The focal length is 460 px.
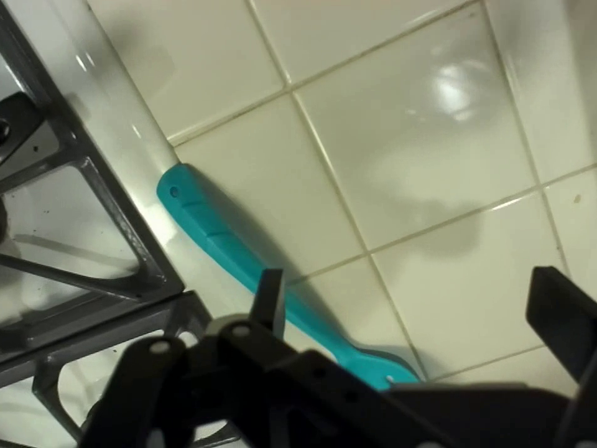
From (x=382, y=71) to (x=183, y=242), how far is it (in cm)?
16.6

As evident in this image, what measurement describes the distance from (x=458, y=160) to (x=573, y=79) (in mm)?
73

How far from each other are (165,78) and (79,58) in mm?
51

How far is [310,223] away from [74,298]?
0.198m

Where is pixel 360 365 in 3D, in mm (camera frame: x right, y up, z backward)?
(44, -99, -317)

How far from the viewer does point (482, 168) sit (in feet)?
0.870

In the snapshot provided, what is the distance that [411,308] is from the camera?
0.305 meters

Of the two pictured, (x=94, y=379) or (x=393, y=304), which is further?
(x=94, y=379)

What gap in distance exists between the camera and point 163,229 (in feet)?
0.999

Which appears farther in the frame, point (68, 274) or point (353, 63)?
point (68, 274)

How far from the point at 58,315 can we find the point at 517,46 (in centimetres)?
35.1

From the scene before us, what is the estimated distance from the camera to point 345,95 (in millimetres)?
259

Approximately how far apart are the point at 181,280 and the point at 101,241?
0.226 feet

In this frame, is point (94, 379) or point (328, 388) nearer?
point (328, 388)

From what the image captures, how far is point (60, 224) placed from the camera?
1.101 ft

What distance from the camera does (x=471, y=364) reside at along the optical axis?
1.039ft

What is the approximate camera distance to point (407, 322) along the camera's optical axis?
1.014 ft

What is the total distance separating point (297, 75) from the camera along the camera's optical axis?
0.258m

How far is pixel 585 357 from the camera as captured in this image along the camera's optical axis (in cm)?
12.3

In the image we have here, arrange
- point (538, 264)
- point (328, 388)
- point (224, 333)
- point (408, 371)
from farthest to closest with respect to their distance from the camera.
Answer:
point (408, 371), point (538, 264), point (224, 333), point (328, 388)

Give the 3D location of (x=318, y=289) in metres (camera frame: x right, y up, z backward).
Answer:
(0.013, -0.044, -0.307)

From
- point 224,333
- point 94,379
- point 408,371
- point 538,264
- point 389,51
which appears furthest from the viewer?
point 94,379

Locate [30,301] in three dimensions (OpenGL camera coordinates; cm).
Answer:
(-20.7, -6.0, -36.6)
